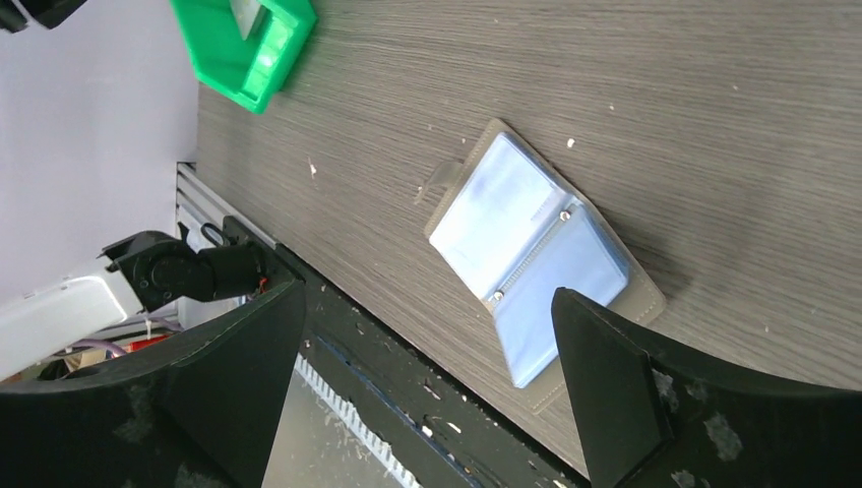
Estimate the straight-line distance from the gripper tips to the green tray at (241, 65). Use mm. Roughly is fine. Tell me briefly.
Around 422 mm to the green tray.
